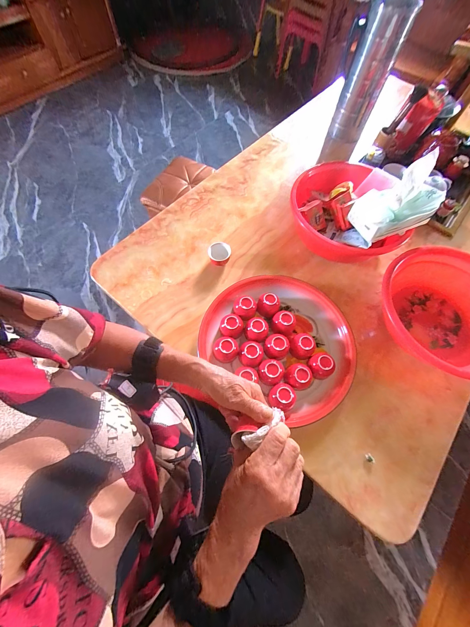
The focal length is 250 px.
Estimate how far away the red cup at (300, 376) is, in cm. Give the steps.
Edge pixels: (284, 377), (313, 377)
Real span ≈ 6.0 cm
Span in the image = 313 - 284 = 29 px
Depth = focal length * real span / span in the image = 250 * 6.0 / 29 = 51.7 cm
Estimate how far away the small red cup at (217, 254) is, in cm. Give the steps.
Edge pixels: (219, 242), (219, 266)
Real span ≈ 6.1 cm
Span in the image = 266 - 242 = 24 px
Depth = focal length * real span / span in the image = 250 * 6.1 / 24 = 63.5 cm
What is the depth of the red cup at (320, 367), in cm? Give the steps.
Edge pixels: (308, 365), (335, 365)
Real span ≈ 5.9 cm
Span in the image = 335 - 308 = 27 px
Depth = focal length * real span / span in the image = 250 * 5.9 / 27 = 54.6 cm
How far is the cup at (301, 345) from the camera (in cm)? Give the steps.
Edge pixels: (303, 333), (303, 360)
Real span ≈ 5.9 cm
Span in the image = 360 - 333 = 27 px
Depth = focal length * real span / span in the image = 250 * 5.9 / 27 = 54.6 cm
